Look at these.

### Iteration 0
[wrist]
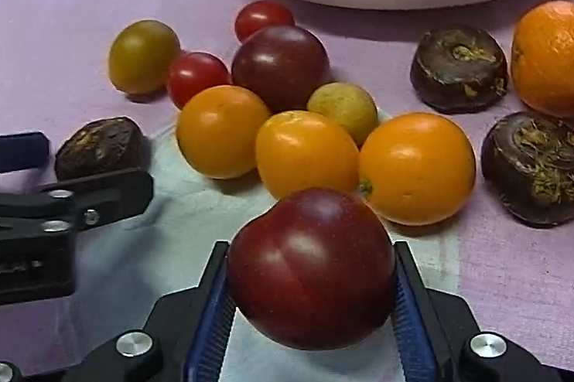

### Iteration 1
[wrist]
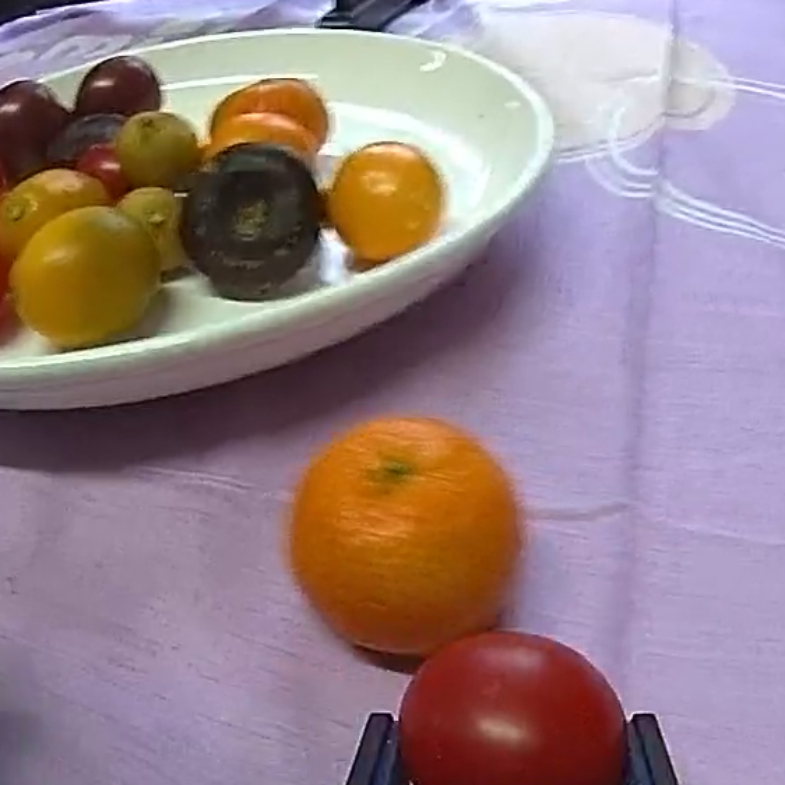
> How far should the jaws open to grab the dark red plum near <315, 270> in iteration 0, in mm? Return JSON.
{"result_mm": 38}
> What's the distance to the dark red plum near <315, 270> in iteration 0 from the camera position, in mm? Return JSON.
{"result_mm": 97}
